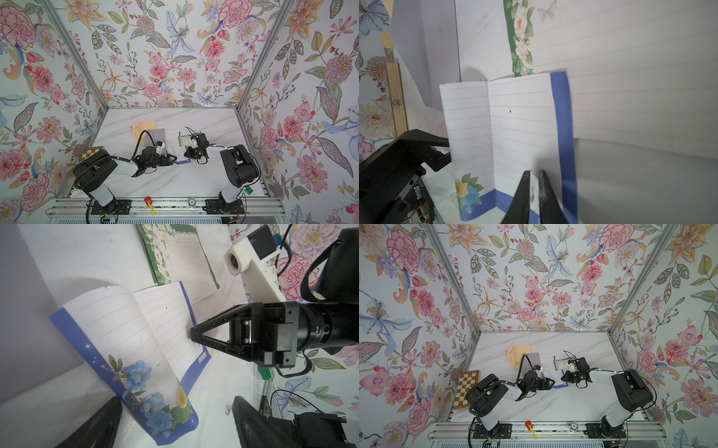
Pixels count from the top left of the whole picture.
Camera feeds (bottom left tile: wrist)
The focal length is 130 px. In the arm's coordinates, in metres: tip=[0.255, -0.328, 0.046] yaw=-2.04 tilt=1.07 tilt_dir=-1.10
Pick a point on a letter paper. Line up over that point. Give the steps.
Letter paper: pixel (124, 332)
Spot straight below the gripper: (166, 402)
Gap right in the image ≈ -0.041 m
Gap up in the image ≈ 0.048 m
Image right, in the arm's axes = (cos(yaw), sin(yaw)) = (cos(-2.04), sin(-2.04)) = (-0.452, -0.892)
Image up, in the arm's axes = (-sin(yaw), cos(yaw)) = (0.892, -0.452)
Move = gap right × image right + gap up × image up = -0.041 × (-0.452, -0.892) + 0.048 × (0.892, -0.452) = (0.061, 0.015) m
Target = tip + move = (0.255, -0.328) + (0.061, 0.015) = (0.316, -0.313) m
Length of the move = √(0.061² + 0.015²) = 0.063 m
Lined up before moving (within 0.02 m)? 0.063 ≥ 0.02, so no
